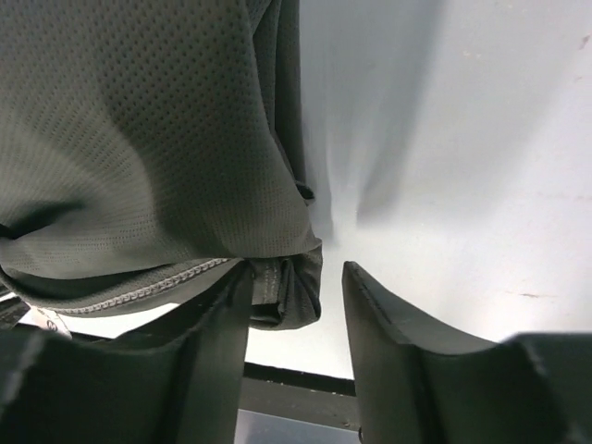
Query: Can you tell how far the point at (203, 104) is from the camera? In centimeters, please.
Result: I'd say 7.8 centimetres.
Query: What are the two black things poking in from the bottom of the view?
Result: Gripper fingers
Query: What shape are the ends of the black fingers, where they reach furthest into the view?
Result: Tapered, narrowing towards the tips
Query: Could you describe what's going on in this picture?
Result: A dark grey piece of textured fabric lies folded on a scuffed white surface. Two black gripper fingers reach in from the bottom, with one edge of the cloth near the gap between them. Soft shadows fall across the white surface on the right.
